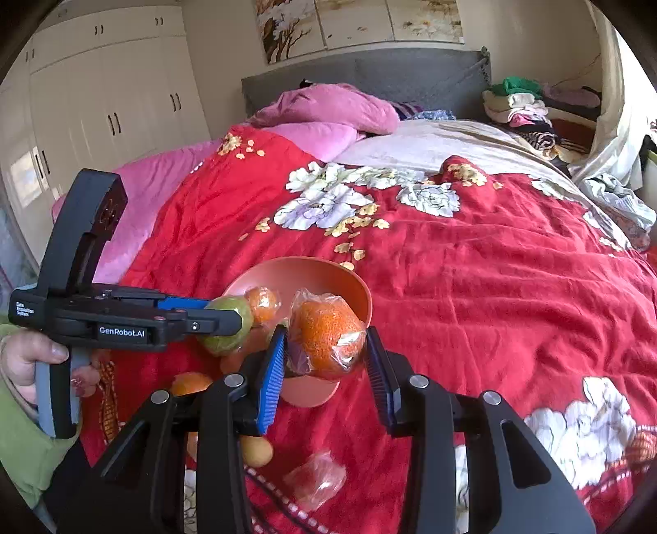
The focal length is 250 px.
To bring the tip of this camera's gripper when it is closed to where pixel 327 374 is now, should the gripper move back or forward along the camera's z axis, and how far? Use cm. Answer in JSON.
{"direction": "back", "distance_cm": 3.1}

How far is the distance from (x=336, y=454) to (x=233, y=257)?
0.265m

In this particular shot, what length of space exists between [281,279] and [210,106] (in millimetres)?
2929

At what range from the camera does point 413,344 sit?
0.180 metres

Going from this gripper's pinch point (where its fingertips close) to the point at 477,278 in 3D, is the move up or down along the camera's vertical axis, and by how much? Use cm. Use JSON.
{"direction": "up", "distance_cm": 2.9}

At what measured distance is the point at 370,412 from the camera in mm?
147

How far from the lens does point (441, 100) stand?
1413mm

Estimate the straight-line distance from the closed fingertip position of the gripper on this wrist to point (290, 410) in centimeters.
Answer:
7.8

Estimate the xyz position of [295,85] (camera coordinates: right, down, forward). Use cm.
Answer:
(-25.2, -156.7, 170.1)

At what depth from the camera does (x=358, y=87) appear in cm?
157.0

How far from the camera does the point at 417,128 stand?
3.421ft

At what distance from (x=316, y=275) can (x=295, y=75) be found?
217.5 cm

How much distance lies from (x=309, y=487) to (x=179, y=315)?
0.130 meters

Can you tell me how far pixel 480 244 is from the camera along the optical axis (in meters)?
0.244

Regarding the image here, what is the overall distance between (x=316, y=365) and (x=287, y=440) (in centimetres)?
9.7

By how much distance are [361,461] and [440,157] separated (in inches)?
28.58

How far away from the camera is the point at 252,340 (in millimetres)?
207

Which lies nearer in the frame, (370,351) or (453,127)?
(370,351)

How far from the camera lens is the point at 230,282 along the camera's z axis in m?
0.281

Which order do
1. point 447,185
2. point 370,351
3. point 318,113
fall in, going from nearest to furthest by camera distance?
point 370,351
point 447,185
point 318,113

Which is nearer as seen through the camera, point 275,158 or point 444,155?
point 275,158

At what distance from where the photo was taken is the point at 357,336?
0.103 meters

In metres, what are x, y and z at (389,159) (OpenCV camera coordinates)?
(0.179, -0.309, 0.637)

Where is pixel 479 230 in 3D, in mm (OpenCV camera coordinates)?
(185, -49, 259)

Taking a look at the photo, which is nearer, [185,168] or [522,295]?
[522,295]

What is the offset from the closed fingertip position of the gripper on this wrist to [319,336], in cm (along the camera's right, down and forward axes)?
(-0.3, -1.0, -3.0)

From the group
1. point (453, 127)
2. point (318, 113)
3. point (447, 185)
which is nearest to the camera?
point (447, 185)
